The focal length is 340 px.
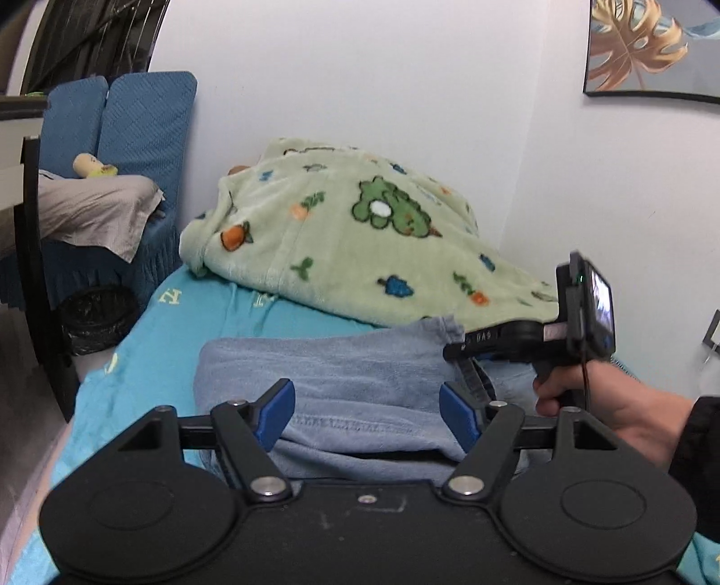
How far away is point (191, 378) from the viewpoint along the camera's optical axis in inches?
13.18

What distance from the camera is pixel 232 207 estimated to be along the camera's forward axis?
0.590 meters

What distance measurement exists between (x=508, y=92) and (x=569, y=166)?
1.281ft

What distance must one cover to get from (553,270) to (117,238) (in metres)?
1.215

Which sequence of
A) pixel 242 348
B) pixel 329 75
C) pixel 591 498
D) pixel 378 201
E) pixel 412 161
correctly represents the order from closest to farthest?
pixel 591 498 < pixel 242 348 < pixel 378 201 < pixel 329 75 < pixel 412 161

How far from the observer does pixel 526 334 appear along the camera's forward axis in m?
0.249

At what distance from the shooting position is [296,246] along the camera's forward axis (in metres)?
0.548

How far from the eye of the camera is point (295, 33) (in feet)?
2.636

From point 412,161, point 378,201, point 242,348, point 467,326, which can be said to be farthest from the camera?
point 412,161

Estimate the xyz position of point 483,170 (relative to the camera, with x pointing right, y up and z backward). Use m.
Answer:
(0.437, 0.519, -1.133)

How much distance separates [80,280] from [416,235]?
32.47 inches

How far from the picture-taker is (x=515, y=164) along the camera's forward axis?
1139 millimetres

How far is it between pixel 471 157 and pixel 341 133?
0.481m

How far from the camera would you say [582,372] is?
0.729 feet

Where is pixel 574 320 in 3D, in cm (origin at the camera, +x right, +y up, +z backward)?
(15.9, -0.9, -22.2)

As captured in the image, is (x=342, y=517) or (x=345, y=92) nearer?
(x=342, y=517)

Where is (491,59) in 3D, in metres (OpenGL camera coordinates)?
(0.459, 0.931, -0.929)

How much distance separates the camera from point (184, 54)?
0.753 metres

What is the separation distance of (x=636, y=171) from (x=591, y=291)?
772 mm

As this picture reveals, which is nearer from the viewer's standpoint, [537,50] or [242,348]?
[242,348]

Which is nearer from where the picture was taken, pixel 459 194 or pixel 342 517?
pixel 342 517

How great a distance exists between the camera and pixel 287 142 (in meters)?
0.884

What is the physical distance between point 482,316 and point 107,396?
565 millimetres
